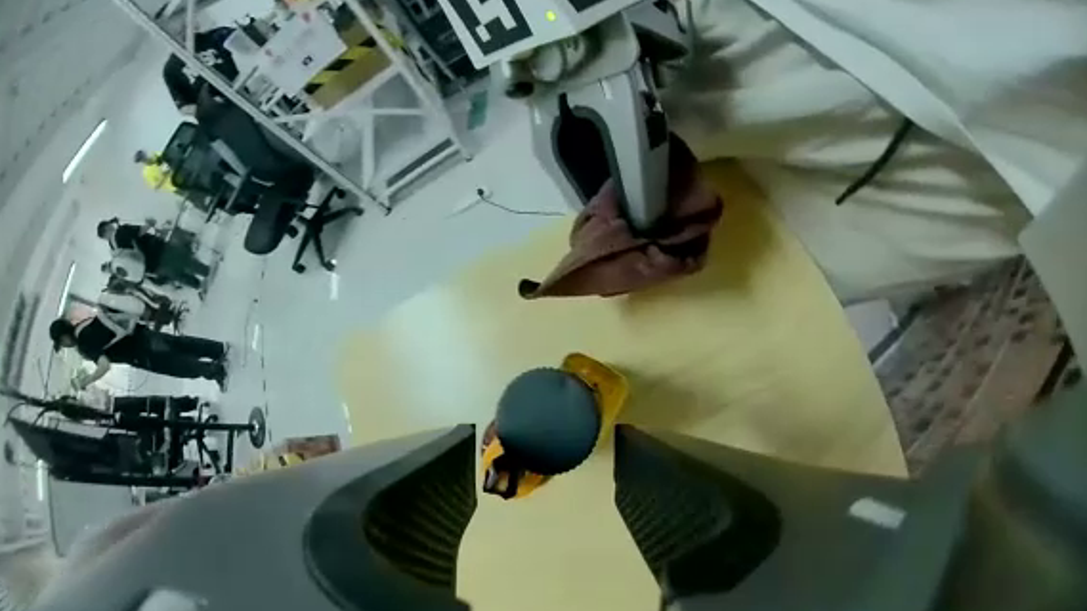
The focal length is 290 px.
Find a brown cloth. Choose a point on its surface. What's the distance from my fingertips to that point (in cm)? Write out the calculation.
Where the fingertips would meet: pixel (561, 422), depth ≈ 11.0 cm
Brown cloth: pixel (606, 260), depth ≈ 17.3 cm
Forward = object depth − fingertip depth = 17.3 − 11.0 = 6.3 cm
Right of the fingertips ≈ 3.2 cm
Down from the fingertips ≈ -7.2 cm
Distance = √(forward² + right² + down²) = √(6.3² + 3.2² + (-7.2)²) = 10.1 cm
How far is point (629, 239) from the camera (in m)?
0.17
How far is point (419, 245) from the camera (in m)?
1.39
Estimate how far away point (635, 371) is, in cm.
26.1
